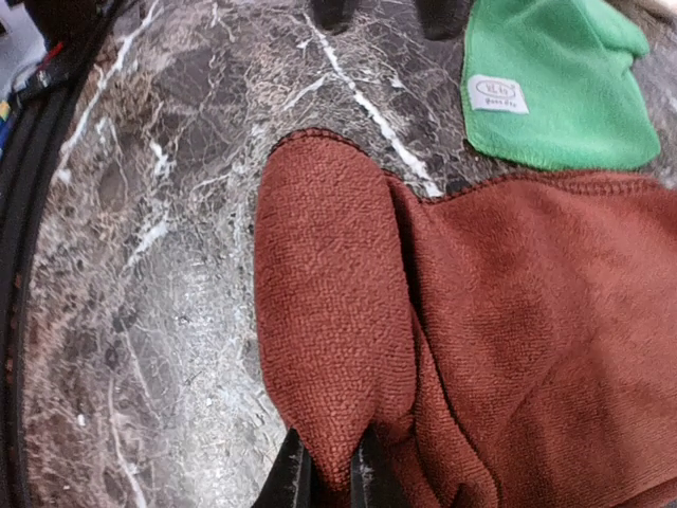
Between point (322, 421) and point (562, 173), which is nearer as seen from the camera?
point (322, 421)

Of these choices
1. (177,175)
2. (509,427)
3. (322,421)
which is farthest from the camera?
(177,175)

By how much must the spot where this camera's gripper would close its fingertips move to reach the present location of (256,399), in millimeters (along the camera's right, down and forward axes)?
(-26, 0, 29)

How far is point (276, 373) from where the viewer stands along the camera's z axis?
8.7 cm

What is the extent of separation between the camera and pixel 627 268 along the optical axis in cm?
11.4

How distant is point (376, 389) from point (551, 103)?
189 millimetres

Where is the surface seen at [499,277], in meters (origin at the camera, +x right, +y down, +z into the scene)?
(0.059, 0.008, 0.114)

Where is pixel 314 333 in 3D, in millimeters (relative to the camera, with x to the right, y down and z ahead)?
(-3, 19, 85)

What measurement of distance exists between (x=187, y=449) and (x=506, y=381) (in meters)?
0.114

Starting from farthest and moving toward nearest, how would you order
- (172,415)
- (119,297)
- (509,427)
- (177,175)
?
(177,175) → (119,297) → (172,415) → (509,427)

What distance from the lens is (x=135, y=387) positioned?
0.412 ft

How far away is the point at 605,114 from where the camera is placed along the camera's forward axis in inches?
6.05

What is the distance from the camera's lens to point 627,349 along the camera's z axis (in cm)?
10.3

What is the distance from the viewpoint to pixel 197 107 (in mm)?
190

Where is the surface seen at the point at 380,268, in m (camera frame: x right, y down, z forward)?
(0.014, 0.004, 0.096)

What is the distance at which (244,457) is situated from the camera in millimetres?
113

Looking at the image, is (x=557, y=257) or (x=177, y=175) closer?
(x=557, y=257)

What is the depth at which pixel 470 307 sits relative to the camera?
4.43 inches

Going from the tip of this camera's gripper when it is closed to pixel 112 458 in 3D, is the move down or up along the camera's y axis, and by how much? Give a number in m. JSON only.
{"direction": "down", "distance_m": 0.031}

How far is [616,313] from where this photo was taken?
4.29 inches

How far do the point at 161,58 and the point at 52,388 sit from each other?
0.226 metres

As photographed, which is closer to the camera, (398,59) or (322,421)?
(322,421)

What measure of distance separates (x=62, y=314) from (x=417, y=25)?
0.907 ft

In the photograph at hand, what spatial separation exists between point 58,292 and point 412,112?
0.202 meters

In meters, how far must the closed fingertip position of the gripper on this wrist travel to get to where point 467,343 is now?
0.051

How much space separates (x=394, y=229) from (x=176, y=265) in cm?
9.5

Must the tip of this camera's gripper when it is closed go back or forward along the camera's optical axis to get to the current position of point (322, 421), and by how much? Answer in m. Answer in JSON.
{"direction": "back", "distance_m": 0.017}
